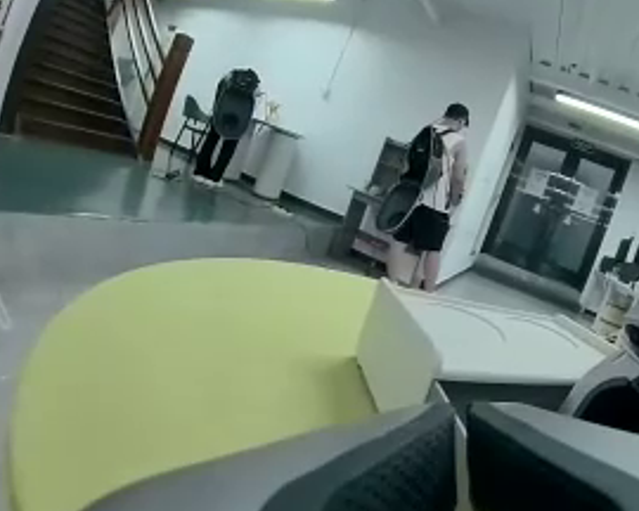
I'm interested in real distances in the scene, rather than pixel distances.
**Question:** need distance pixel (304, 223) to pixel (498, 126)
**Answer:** ~2.17 m

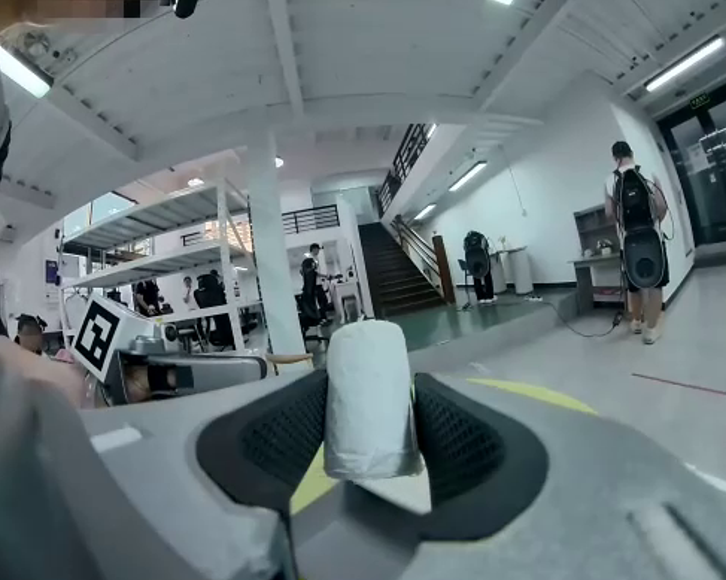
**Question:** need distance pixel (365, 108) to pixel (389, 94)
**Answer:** ~0.34 m

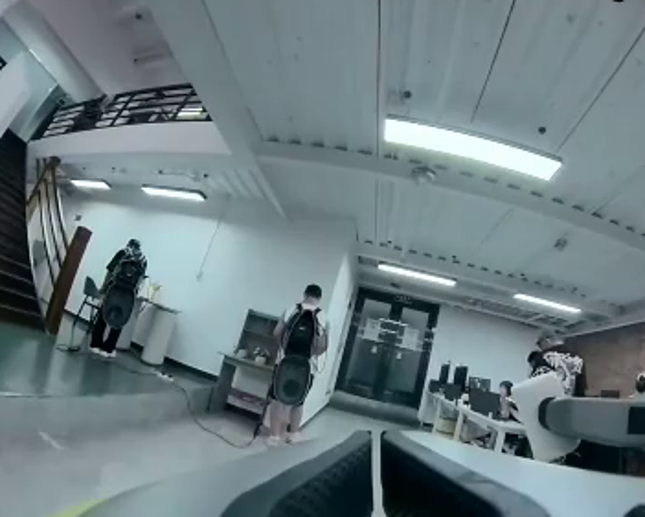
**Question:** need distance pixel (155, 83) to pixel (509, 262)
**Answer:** ~6.23 m

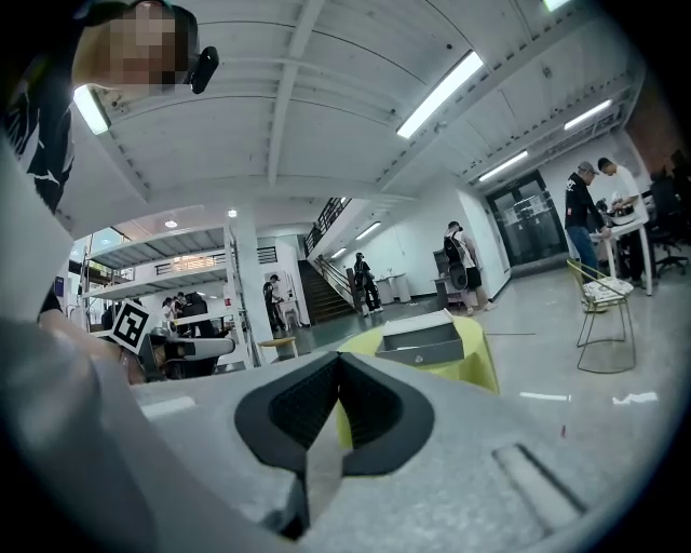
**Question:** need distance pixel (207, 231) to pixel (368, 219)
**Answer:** ~4.22 m

